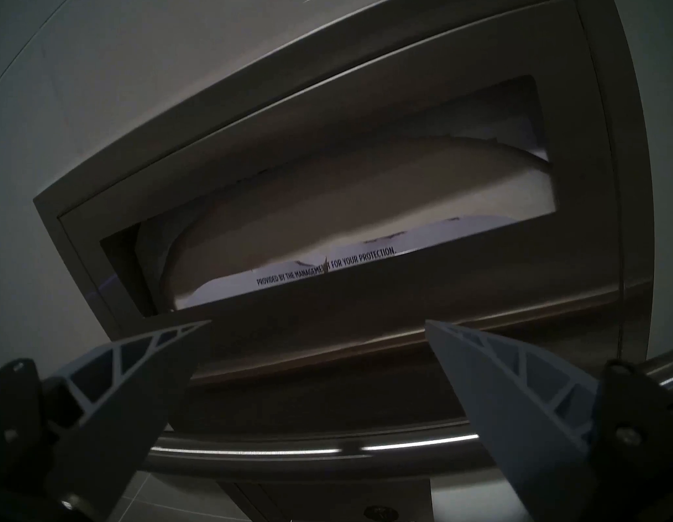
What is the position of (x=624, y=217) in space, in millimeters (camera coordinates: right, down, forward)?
(171, -24, 166)

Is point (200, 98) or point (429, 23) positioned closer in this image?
point (429, 23)

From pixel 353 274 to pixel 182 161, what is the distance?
13.6 cm

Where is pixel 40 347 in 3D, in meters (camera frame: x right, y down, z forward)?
(-0.367, 0.113, 0.330)

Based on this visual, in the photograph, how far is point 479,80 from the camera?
150mm

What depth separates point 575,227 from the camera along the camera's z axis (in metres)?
0.176

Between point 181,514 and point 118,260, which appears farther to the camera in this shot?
point 181,514

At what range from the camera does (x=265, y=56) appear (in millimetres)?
161

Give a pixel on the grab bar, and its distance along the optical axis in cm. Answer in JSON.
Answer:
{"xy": [314, 450], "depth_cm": 20.5}

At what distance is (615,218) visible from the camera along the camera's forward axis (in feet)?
0.551

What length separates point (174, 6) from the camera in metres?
0.159

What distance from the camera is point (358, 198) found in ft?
0.693

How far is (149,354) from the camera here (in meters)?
0.076

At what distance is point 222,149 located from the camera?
188 mm

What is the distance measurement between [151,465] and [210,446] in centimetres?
6.8

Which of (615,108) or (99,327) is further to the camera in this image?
(99,327)

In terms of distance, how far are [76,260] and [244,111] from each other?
0.208 metres

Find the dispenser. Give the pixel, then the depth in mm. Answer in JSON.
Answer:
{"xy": [364, 334], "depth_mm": 242}

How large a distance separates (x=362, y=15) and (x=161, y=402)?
18.7 cm
